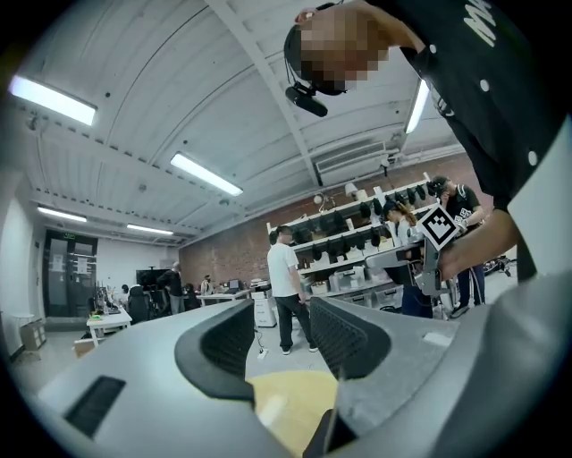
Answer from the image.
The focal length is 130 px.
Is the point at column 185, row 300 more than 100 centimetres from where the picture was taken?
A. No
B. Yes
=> B
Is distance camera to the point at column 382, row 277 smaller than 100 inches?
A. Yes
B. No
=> A
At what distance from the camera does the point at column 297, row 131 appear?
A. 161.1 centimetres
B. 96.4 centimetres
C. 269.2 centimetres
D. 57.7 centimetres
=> A
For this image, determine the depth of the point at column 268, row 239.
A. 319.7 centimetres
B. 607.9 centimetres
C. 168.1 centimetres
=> A
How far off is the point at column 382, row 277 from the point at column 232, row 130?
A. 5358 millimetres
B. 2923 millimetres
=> B
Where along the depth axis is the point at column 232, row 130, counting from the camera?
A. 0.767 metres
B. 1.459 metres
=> B
